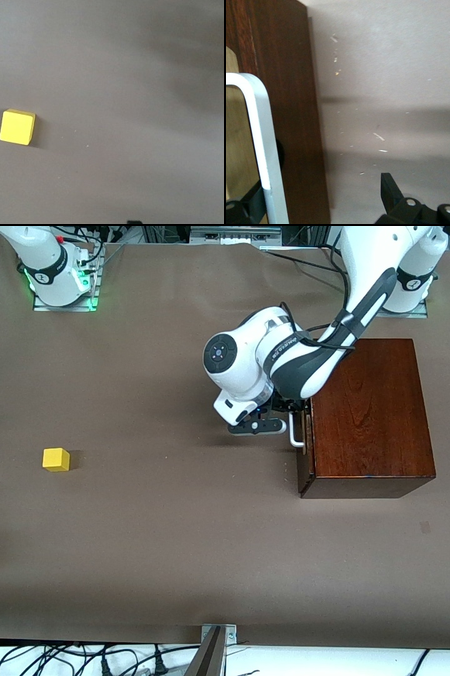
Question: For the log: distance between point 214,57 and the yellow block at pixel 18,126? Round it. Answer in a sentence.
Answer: The actual distance between point 214,57 and the yellow block at pixel 18,126 is close to 36 cm.

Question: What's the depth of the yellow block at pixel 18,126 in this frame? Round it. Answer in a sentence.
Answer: The distance between the lens and the yellow block at pixel 18,126 is 48 cm.

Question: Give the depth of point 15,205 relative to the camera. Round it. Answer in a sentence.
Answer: The z-distance from the camera to point 15,205 is 54 cm.

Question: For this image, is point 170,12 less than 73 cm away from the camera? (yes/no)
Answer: Yes.

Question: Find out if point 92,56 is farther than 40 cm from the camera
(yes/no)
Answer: Yes.

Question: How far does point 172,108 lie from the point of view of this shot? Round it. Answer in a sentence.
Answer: The camera is separated from point 172,108 by 56 cm.

